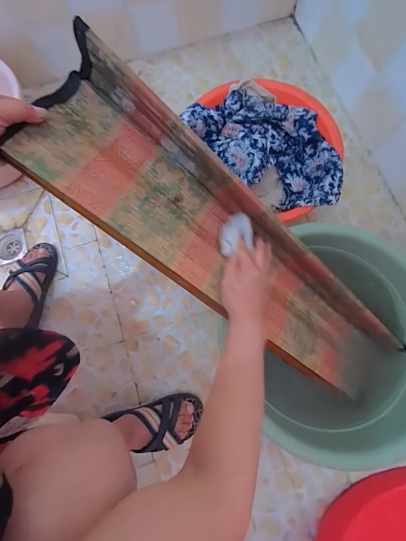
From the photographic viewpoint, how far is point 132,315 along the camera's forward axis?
634 millimetres

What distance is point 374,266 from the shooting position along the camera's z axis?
1.703ft

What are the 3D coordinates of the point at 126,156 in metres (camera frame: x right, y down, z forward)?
(-0.117, -0.174, 0.351)

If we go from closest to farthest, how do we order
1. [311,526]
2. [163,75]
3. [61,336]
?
[61,336]
[311,526]
[163,75]

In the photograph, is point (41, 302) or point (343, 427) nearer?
point (343, 427)

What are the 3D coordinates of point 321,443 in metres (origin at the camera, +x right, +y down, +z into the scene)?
(0.217, 0.318, 0.435)

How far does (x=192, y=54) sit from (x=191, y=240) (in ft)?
2.40

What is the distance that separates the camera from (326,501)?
0.54 m

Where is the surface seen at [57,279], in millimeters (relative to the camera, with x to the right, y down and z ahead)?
(-407, 24, 651)

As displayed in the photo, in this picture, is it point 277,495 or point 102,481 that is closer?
point 102,481

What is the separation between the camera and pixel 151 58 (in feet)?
2.49

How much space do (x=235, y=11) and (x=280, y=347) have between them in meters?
1.19

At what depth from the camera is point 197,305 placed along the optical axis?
2.064ft

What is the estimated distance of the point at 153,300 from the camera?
25.31 inches

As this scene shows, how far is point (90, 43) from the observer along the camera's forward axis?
269 mm

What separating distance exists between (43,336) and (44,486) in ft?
1.04

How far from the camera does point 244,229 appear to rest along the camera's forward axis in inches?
15.88

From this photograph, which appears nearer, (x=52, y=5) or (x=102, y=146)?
(x=102, y=146)

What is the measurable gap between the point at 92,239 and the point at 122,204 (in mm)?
398

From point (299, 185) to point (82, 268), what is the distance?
634 mm

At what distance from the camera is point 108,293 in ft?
2.12

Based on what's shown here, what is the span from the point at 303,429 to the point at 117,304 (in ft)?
1.69

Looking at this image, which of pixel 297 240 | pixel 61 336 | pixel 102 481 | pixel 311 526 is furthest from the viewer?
pixel 311 526
